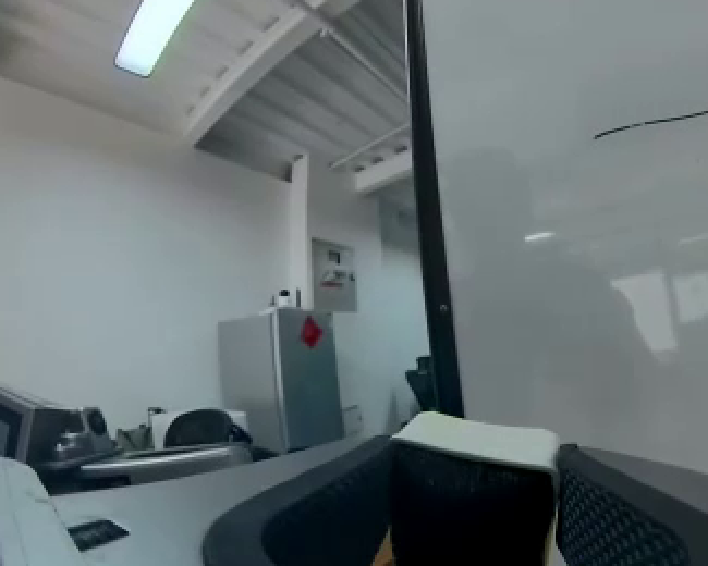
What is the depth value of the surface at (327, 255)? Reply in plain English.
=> By my estimate, the surface at (327, 255) is 3.55 m from the camera.
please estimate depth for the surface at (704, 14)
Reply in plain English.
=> The surface at (704, 14) has a depth from the camera of 0.12 m.
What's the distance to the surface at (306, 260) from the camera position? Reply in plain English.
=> The surface at (306, 260) is at a depth of 3.35 m.
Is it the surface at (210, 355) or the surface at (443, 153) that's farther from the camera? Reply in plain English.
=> From the camera's viewpoint, the farther of the surface at (210, 355) and the surface at (443, 153) is the surface at (210, 355).
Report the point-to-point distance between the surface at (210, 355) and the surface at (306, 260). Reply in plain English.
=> Measured point to point, the surface at (210, 355) and the surface at (306, 260) are 1.22 m apart.
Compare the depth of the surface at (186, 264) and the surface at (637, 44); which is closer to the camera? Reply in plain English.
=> Out of the surface at (186, 264) and the surface at (637, 44), closest to the camera is the surface at (637, 44).
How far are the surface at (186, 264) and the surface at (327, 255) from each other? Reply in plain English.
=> The real-world distance between the surface at (186, 264) and the surface at (327, 255) is approximately 1.35 m.
